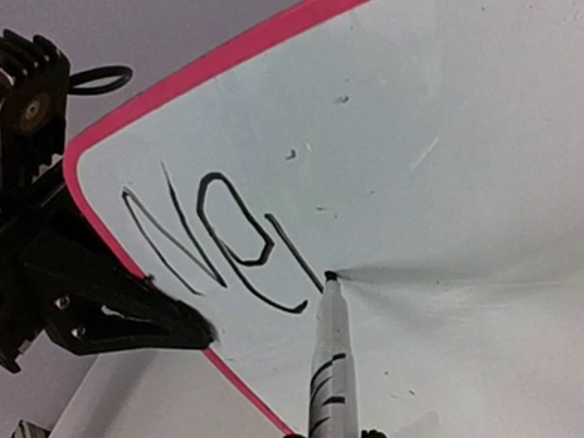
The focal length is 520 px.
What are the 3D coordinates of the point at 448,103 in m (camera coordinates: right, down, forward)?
(0.030, -0.022, 0.093)

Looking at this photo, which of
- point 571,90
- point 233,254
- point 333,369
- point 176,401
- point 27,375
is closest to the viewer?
point 571,90

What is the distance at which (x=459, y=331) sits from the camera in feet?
0.454

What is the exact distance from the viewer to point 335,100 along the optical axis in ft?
0.337

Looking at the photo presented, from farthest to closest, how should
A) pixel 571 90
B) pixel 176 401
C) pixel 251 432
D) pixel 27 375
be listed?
pixel 27 375 > pixel 176 401 > pixel 251 432 > pixel 571 90

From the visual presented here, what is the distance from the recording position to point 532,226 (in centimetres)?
10.6

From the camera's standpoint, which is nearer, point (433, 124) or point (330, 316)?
point (433, 124)

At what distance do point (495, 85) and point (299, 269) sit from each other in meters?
0.078

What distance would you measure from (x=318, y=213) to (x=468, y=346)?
6.0 cm

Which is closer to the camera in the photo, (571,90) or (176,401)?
(571,90)

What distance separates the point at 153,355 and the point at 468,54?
557 mm

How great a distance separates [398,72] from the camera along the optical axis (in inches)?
3.67

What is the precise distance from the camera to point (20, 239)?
194mm

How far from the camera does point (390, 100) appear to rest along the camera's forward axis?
9.8 cm

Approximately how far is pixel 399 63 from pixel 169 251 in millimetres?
107

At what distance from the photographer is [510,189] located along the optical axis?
101mm

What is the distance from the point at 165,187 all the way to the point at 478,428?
0.453 ft

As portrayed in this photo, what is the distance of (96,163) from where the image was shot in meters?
0.157

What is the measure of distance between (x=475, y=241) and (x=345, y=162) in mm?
36

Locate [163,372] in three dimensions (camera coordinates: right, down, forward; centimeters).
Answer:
(-14.3, 17.0, 54.2)

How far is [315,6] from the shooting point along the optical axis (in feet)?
0.298

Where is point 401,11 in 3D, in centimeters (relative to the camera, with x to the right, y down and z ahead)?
(1.9, -3.7, 8.4)
